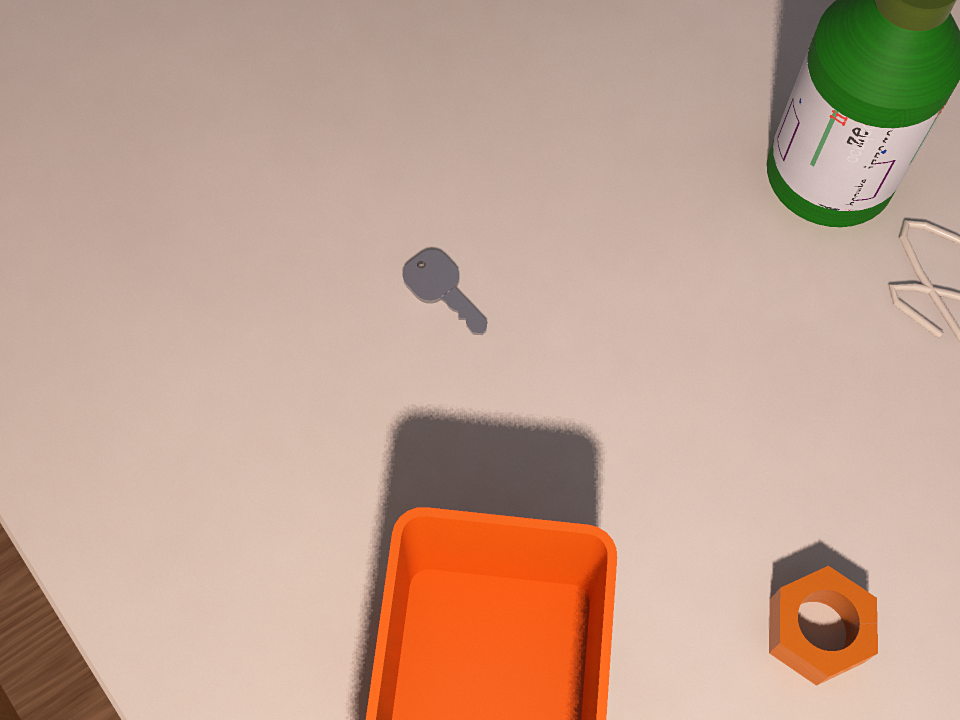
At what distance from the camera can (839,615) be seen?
1.747 ft

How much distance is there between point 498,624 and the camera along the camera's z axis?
1.729 feet

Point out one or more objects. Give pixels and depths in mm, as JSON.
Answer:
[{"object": "nut", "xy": [848, 608], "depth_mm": 520}]

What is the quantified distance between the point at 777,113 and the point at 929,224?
0.299 ft

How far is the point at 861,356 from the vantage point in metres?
0.580

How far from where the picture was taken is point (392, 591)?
45.6 centimetres

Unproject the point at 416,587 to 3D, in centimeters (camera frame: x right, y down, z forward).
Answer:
(-2.6, 9.4, 53.3)

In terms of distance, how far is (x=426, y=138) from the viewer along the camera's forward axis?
24.63 inches

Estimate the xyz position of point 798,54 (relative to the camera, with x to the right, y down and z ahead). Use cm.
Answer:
(16.0, -15.3, 64.8)

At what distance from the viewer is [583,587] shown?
20.88 inches

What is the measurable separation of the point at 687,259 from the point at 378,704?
0.862ft

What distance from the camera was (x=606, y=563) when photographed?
46.5 cm

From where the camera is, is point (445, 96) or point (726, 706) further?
point (445, 96)

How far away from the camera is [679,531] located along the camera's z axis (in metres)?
0.547

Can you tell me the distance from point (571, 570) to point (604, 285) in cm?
14.4

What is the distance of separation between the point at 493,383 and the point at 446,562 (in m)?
0.090

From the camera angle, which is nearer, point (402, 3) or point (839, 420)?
point (839, 420)

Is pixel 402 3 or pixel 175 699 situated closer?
pixel 175 699
